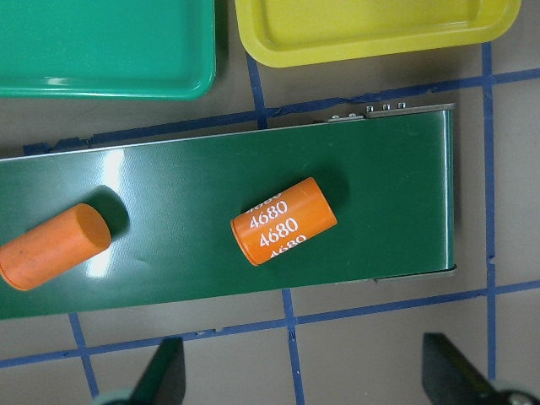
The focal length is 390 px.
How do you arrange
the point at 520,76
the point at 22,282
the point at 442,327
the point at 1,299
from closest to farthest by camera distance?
the point at 22,282 < the point at 1,299 < the point at 520,76 < the point at 442,327

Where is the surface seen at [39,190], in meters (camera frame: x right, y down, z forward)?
(-0.207, -0.011, 0.349)

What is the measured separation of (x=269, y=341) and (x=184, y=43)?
340 millimetres

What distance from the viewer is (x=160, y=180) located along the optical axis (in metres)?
0.348

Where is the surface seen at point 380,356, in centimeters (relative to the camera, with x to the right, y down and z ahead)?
(13.1, 18.6, 47.4)

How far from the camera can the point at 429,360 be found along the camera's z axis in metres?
0.139

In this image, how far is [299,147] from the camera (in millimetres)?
344

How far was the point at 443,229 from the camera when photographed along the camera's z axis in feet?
1.187

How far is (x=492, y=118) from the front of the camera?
0.412 m

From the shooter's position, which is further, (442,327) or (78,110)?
(442,327)

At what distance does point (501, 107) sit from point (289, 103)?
0.223 m

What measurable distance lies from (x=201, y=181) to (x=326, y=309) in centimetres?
21.9

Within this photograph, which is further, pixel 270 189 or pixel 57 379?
pixel 57 379

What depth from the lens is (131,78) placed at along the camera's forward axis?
1.283ft

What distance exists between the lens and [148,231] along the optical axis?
0.359m

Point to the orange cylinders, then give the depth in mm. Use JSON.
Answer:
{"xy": [283, 222], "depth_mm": 329}

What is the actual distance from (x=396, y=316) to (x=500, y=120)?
0.806ft

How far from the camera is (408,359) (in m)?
0.476
